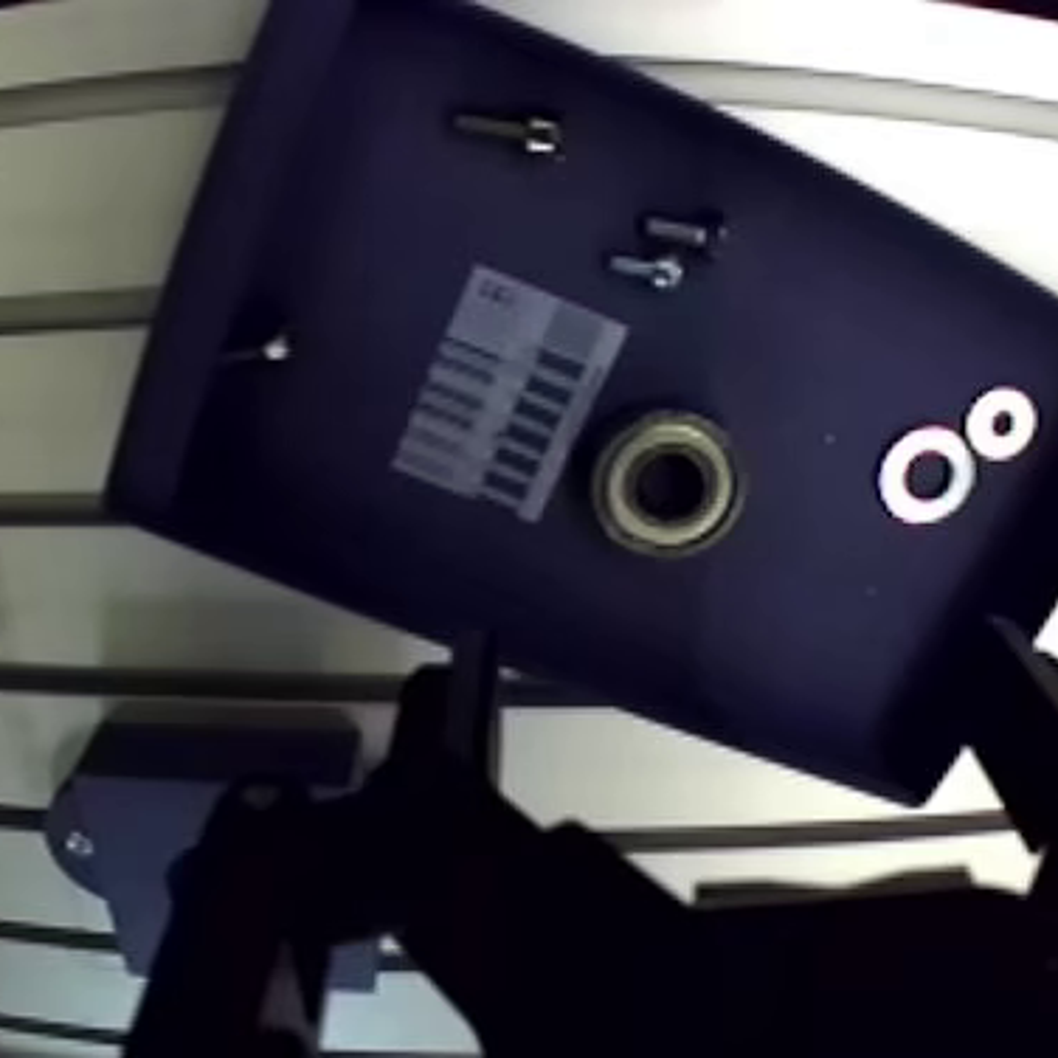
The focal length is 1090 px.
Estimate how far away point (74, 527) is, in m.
0.254
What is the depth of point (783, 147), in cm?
19.5
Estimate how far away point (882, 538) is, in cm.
25.4
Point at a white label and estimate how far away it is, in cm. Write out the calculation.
Location: (499, 395)
Endpoints: (465, 497), (553, 293)
Span in the image = √((553 − 465)² + (497 − 293)²) = 222 px
Physical span ≈ 5.0 cm
Distance = focal length × physical span / span in the image = 1090 × 5.0 / 222 = 24.5 cm
